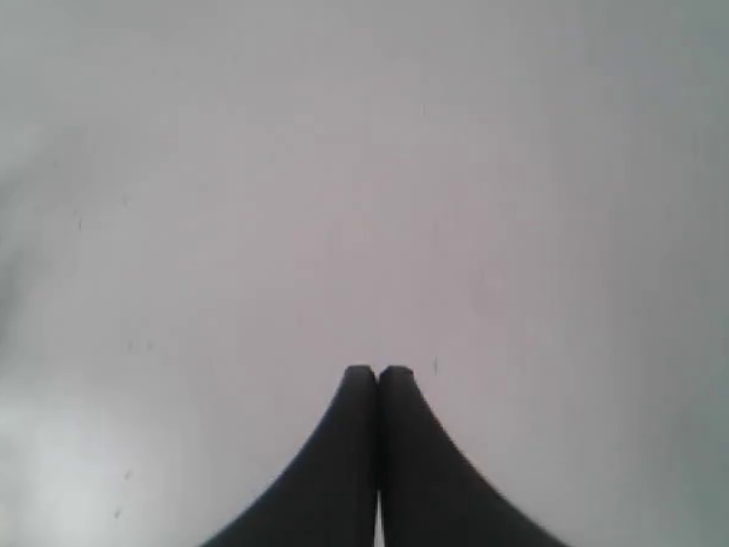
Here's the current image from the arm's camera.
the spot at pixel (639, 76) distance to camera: 0.226 m
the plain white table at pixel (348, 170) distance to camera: 0.280 m
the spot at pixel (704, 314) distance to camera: 0.192 m
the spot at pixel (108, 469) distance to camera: 0.301 m
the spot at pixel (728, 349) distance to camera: 0.187 m
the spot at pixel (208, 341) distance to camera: 0.293 m
